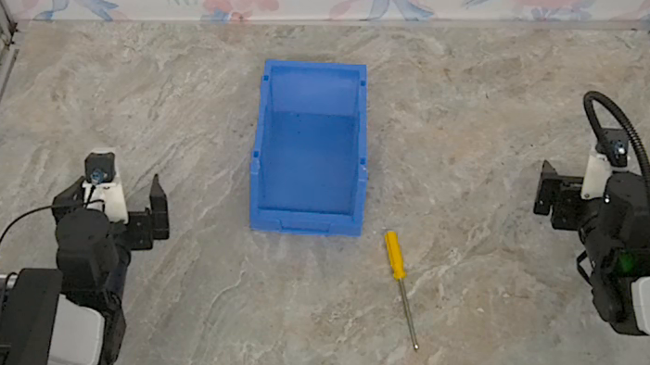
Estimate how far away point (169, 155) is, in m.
1.055
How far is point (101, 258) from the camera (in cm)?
72.6
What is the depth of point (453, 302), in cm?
91.6
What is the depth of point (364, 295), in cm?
92.0
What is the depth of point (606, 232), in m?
0.757
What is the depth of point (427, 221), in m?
0.986
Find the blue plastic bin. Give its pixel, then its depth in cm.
(312, 147), 107.2 cm
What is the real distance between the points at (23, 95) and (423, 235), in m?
0.675
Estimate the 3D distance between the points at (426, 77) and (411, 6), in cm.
15.5
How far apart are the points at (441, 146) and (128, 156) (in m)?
0.480
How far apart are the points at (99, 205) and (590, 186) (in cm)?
59.1
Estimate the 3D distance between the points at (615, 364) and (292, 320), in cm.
40.6
